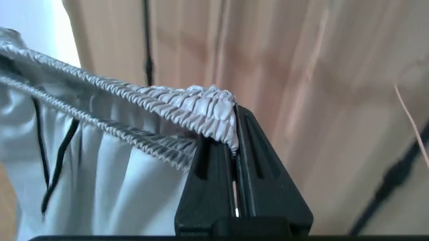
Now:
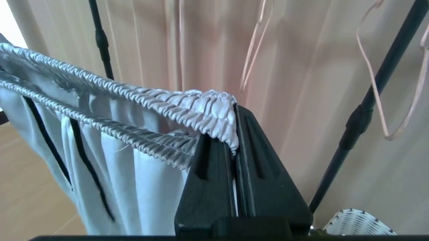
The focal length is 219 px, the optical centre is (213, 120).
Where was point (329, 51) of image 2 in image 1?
[365, 94]
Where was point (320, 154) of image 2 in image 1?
[348, 194]
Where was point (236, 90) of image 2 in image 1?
[266, 120]
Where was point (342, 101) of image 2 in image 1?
[375, 143]
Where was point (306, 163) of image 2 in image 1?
[332, 200]
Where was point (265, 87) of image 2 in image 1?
[296, 120]
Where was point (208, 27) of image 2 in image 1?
[246, 59]
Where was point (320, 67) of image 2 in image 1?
[354, 107]
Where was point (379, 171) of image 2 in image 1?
[413, 220]
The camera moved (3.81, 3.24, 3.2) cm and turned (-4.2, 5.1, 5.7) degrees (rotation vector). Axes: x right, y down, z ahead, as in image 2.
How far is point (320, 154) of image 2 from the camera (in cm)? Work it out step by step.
In image 1: (348, 194)
Lens distortion: small
Without the rotation = (348, 194) rotated by (4.2, -5.1, -5.7) degrees = (326, 162)
Disparity in y = 162 - 154 = 8 px, too small to triangulate
Depth by eye ≈ 80.8 cm
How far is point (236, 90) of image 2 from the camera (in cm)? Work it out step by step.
In image 1: (266, 120)
Lens distortion: small
Without the rotation = (266, 120) rotated by (4.2, -5.1, -5.7) degrees = (245, 100)
Disparity in y = 100 - 90 = 10 px
Pixels from centre = 100 - 120 = -20 px
Depth = (focal length × move down - pixels from centre × move ahead) / disparity = (219 × 3.24 - (-20) × 3.2) / 10 = (709.56 - (-64)) / 10 = 773.56 / 10 = 77.4 cm
